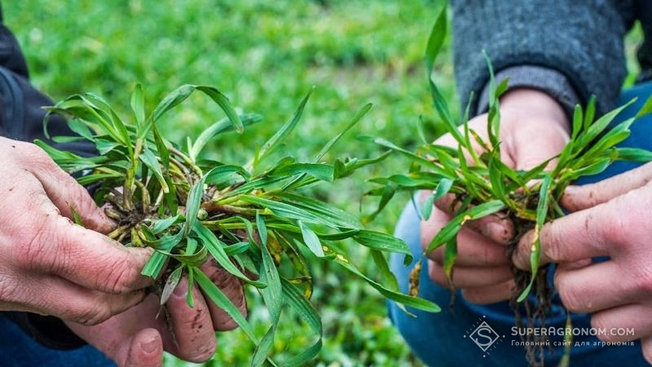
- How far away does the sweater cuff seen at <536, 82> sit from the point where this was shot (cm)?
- 108 cm
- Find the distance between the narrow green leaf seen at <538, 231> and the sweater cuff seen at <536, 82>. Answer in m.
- 0.22 m
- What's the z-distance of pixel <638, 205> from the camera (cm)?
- 86 cm
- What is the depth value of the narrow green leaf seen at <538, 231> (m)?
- 0.91 m
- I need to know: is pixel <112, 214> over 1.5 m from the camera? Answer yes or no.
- No
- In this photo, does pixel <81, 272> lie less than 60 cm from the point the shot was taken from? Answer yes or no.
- No
